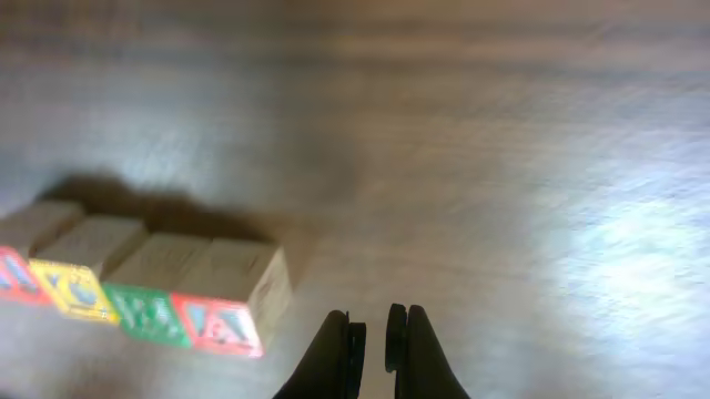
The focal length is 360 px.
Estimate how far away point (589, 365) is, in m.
0.14
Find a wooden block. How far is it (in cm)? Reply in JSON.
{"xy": [33, 226], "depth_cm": 14.1}
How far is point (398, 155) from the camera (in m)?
0.11
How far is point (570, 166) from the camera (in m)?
0.10
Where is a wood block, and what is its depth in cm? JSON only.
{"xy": [233, 292], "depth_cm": 12.3}
